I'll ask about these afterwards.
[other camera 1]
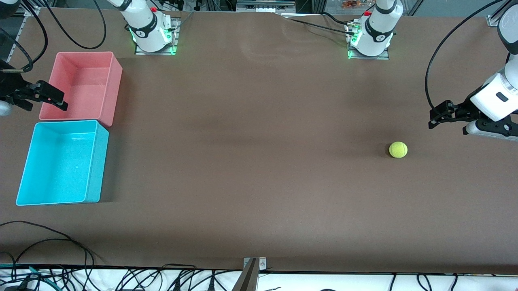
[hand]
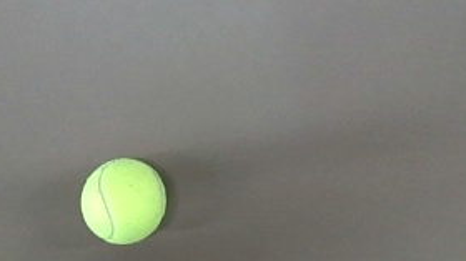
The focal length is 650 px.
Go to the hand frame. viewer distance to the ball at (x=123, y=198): 48.5cm.
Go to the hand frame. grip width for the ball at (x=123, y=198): 6.6cm.
